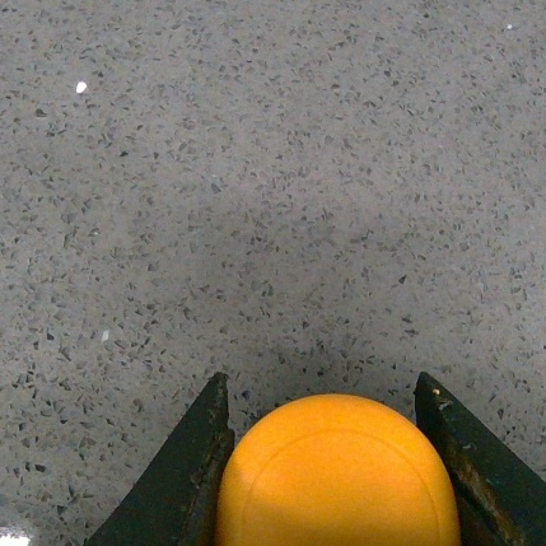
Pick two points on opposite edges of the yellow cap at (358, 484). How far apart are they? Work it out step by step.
Real size ≈ 3.4 cm
Opposite edges: (222, 484), (449, 484)
Size in the image = 449 − 222 = 227 px
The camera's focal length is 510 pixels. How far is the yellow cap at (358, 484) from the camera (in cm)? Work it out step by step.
Depth = focal length × real size ÷ size in the image = 510 × 3.4 ÷ 227 = 7.6 cm
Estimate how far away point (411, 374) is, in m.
0.16
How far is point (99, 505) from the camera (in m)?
0.14
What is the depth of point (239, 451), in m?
0.08
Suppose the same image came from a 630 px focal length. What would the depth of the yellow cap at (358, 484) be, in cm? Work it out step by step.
Depth = focal length × real size ÷ size in the image = 630 × 3.4 ÷ 227 = 9.4 cm
